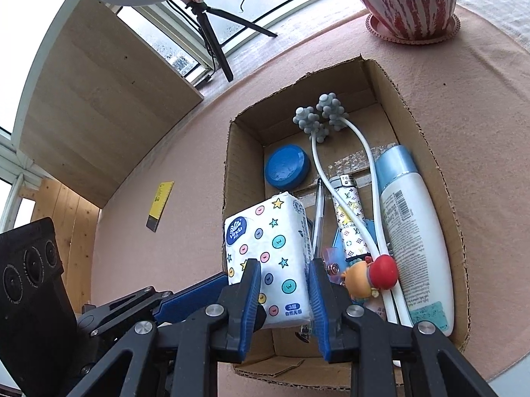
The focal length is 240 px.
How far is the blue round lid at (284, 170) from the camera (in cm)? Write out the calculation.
Real span ≈ 4.9 cm
Edges: (275, 187), (299, 146)
Span in the image = √((299 - 275)² + (187 - 146)²) = 48 px
Distance from the camera = focal length × real span / span in the image = 240 × 4.9 / 48 = 24.5 cm
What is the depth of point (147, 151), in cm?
53.6
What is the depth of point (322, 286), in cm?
9.5
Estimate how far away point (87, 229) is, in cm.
60.5
